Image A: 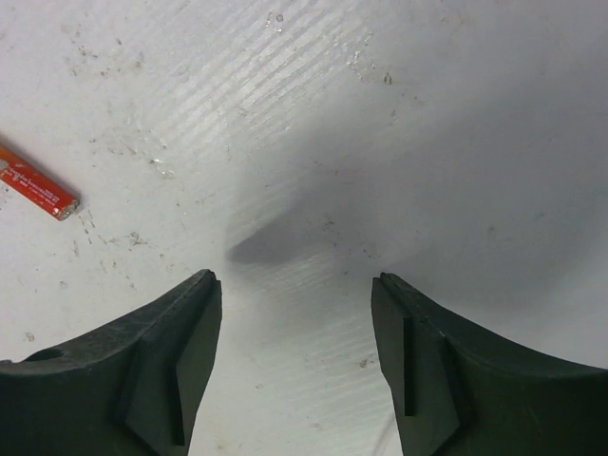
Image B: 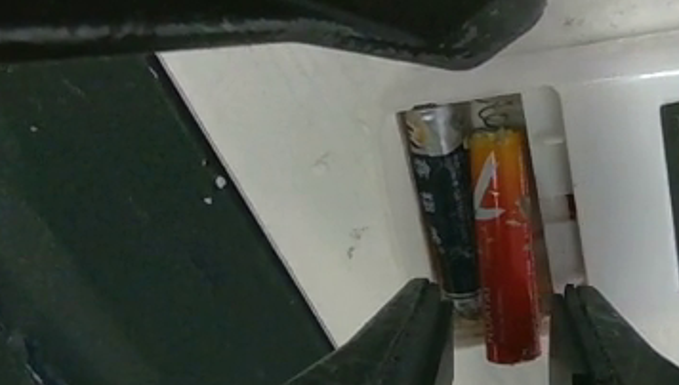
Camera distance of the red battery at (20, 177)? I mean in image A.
The red battery at (20, 177) appears at a camera distance of 153 mm.
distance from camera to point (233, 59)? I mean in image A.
Looking through the camera, point (233, 59) is about 129 mm away.
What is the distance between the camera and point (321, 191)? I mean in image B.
Point (321, 191) sits 169 mm from the camera.
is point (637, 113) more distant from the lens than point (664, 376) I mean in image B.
yes
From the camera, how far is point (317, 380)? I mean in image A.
Point (317, 380) has a depth from the camera of 175 mm.
